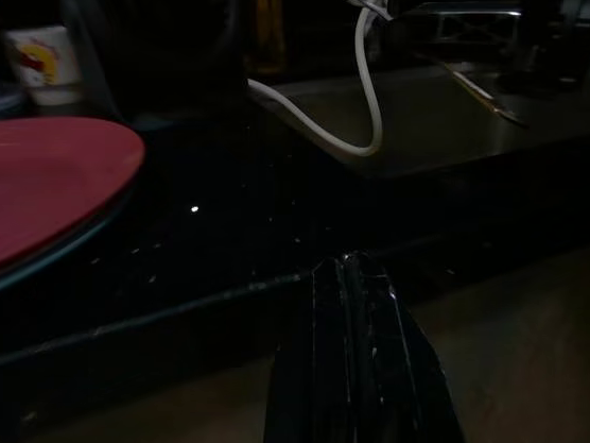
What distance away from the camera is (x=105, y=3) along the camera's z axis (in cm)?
36.0

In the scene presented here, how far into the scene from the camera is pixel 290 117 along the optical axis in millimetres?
611

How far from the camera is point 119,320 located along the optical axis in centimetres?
18.5

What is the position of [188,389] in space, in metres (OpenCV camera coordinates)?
(-0.057, 0.089, 0.232)

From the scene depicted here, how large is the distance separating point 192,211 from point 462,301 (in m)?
0.189

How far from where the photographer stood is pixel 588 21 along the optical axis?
0.172 m

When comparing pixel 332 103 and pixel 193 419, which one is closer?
pixel 193 419

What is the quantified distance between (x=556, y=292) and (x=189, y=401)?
0.284 m

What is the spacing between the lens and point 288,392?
0.226ft

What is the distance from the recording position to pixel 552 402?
41.4 centimetres

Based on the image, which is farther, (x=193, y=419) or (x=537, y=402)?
(x=537, y=402)

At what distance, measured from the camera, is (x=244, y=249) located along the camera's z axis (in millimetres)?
223

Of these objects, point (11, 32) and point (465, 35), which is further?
point (11, 32)

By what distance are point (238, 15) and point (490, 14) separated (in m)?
0.302

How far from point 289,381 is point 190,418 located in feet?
0.664

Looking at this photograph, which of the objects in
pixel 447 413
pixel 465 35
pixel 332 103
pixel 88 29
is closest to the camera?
pixel 447 413

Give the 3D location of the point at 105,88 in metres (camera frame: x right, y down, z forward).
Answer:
(-0.171, -0.120, 0.391)

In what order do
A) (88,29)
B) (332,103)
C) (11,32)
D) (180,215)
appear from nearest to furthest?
1. (180,215)
2. (88,29)
3. (11,32)
4. (332,103)

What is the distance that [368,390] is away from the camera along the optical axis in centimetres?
6.8

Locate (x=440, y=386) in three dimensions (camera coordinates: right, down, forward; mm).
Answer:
(23, 26, 68)

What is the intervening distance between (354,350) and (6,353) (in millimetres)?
162

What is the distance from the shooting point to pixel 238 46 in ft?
1.437

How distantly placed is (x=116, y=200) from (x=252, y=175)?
9.8 cm
